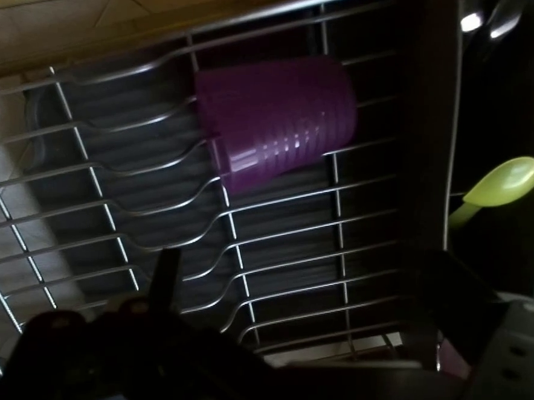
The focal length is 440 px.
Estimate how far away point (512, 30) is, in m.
0.201
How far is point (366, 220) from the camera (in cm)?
36.1
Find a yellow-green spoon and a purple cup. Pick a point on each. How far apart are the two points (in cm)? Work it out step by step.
Yellow-green spoon: at (507, 182), depth: about 22.3 cm
Purple cup: at (277, 119), depth: about 24.4 cm
Offset in the image plane: about 11.9 cm
Depth offset = 24.4 - 22.3 = 2.1 cm
Distance = sqrt(offset in the image plane^2 + depth offset^2) = sqrt(11.9^2 + 2.1^2) = 12.1 cm
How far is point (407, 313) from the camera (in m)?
0.384
